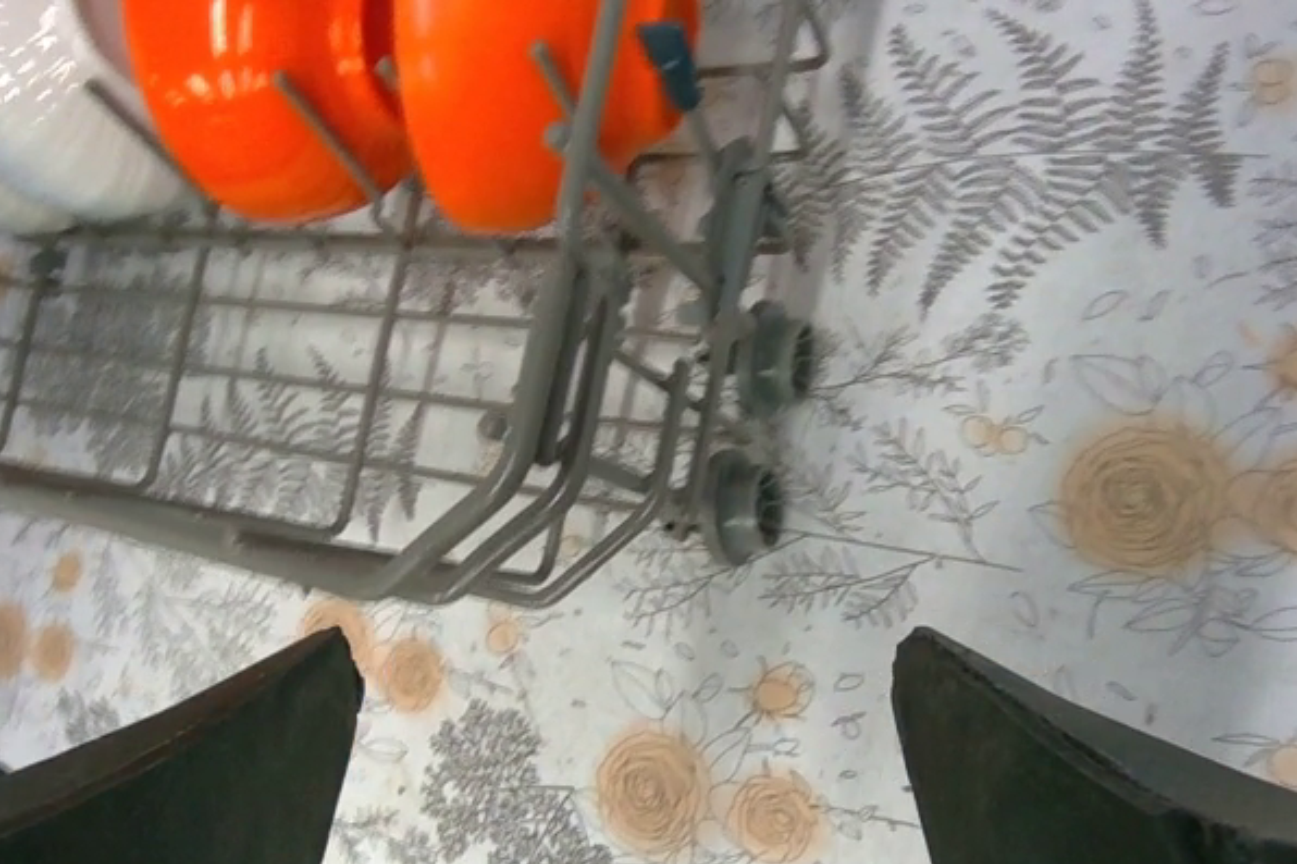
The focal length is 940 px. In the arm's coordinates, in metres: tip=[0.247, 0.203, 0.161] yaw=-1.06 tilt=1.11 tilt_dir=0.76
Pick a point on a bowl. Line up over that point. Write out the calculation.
Bowl: pixel (212, 88)
Spot straight below the gripper: (855, 674)
Offset right in the image ≈ -0.144 m
Offset up in the image ≈ 0.163 m
Image right, in the arm's axes = (cos(yaw), sin(yaw)) = (cos(-1.06), sin(-1.06)) = (0.489, -0.872)
Image up, in the arm's axes = (-sin(yaw), cos(yaw)) = (0.872, 0.489)
Move = offset right × image right + offset up × image up = -0.144 × (0.489, -0.872) + 0.163 × (0.872, 0.489) = (0.072, 0.205) m
Goal = tip + move = (0.247, 0.203) + (0.072, 0.205) = (0.319, 0.408) m
Distance to move = √(0.072² + 0.205²) = 0.217 m
Lined up already (within 0.02 m)? 0.217 ≥ 0.02, so no
